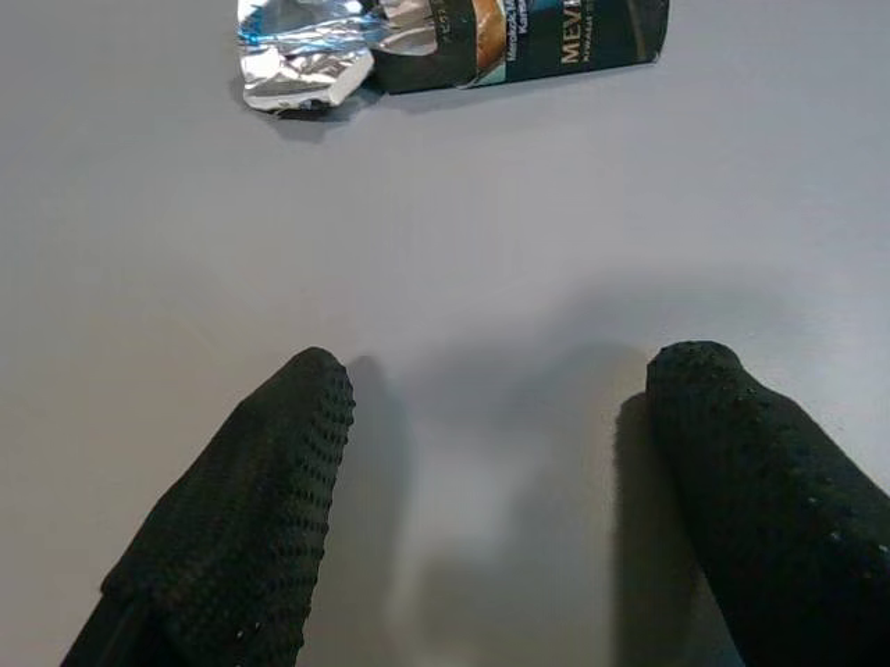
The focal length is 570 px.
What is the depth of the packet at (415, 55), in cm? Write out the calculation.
True size ≈ 12.2 cm
Edges: (241, 55), (657, 55)
Apparent size = 657 - 241 = 416 px
Distance = focal length × true size / apparent size = 570 × 12.2 / 416 = 16.7 cm
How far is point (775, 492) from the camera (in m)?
0.063
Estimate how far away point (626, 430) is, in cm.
10.3
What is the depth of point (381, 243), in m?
0.129
